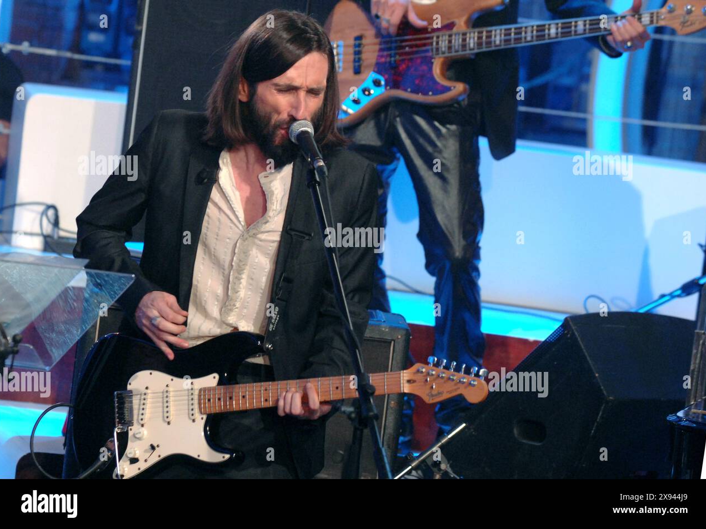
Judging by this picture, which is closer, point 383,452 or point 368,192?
point 383,452

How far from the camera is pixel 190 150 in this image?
5.70m

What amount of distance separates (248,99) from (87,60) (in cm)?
540

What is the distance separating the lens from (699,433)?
16.3 feet

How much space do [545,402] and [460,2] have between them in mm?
3120

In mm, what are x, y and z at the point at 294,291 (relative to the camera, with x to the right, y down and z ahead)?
(-182, 83, 5352)

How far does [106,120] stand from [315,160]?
5784mm

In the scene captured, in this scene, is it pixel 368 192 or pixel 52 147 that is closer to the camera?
pixel 368 192

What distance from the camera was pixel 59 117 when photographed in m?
9.89

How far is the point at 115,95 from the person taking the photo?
401 inches

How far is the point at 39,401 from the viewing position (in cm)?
793

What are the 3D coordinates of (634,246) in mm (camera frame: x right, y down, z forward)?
(1744, -114, 10616)

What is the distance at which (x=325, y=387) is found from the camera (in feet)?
16.5

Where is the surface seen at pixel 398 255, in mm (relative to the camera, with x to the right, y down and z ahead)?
(283, -55, 10633)

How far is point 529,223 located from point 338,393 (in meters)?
5.79

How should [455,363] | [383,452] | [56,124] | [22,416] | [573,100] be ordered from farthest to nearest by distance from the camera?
[573,100] → [56,124] → [22,416] → [455,363] → [383,452]

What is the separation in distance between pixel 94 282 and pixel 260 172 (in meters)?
1.57

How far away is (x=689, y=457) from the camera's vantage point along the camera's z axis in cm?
504

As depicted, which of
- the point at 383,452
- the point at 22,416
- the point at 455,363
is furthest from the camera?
the point at 22,416

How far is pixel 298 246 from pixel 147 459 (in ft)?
2.68

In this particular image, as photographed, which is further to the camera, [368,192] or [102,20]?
[102,20]

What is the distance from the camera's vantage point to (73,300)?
4266 millimetres

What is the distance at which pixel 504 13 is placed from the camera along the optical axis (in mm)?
8148
